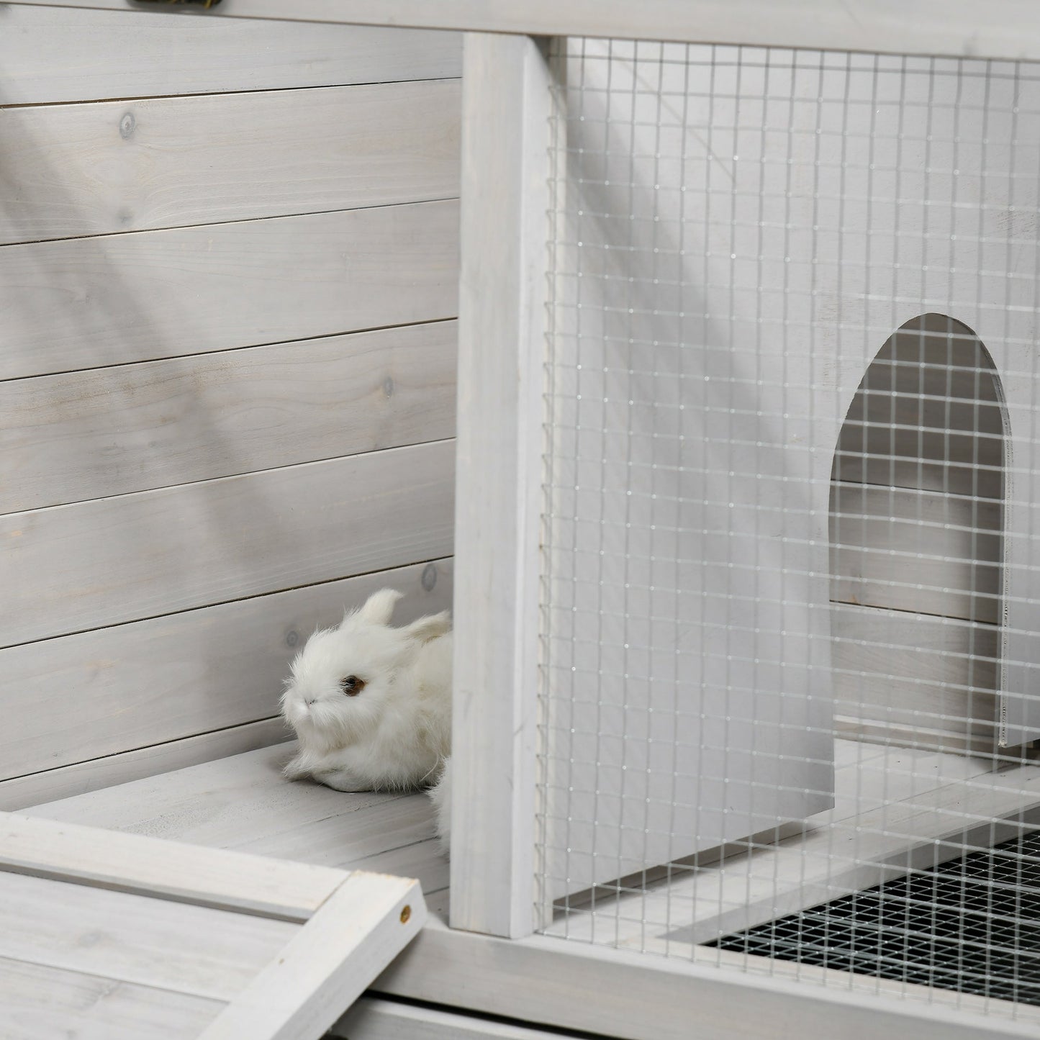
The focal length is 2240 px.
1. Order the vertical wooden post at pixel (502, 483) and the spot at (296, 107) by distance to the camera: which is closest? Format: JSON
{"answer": "vertical wooden post at pixel (502, 483)"}
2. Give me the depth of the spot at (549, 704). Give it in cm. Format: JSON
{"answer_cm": 100.1}
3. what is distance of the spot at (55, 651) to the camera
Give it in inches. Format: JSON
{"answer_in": 48.0}
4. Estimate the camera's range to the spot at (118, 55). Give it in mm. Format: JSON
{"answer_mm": 1200}
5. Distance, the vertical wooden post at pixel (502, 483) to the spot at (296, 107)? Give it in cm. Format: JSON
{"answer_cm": 38.0}
